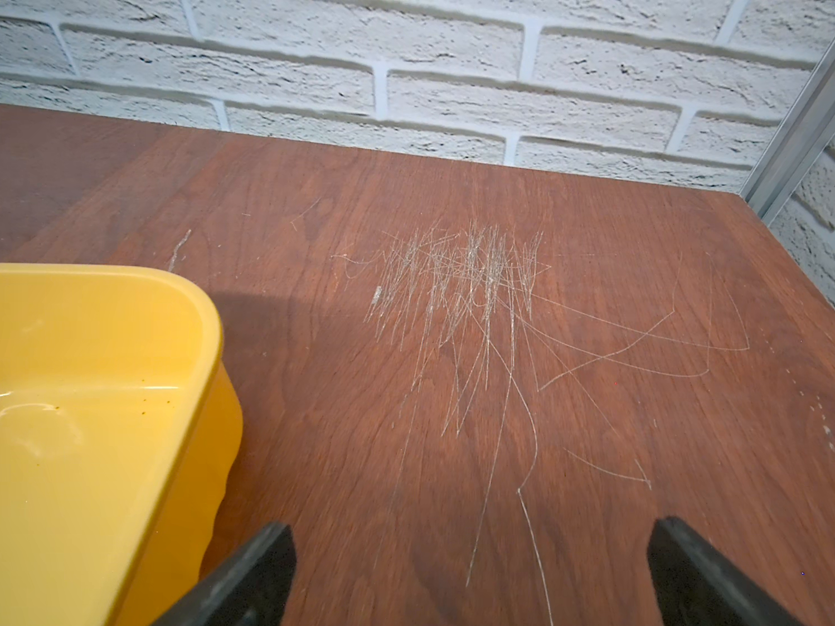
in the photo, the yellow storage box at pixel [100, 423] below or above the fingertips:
above
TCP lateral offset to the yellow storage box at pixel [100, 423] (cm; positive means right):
-17
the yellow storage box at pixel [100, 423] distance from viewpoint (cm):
17
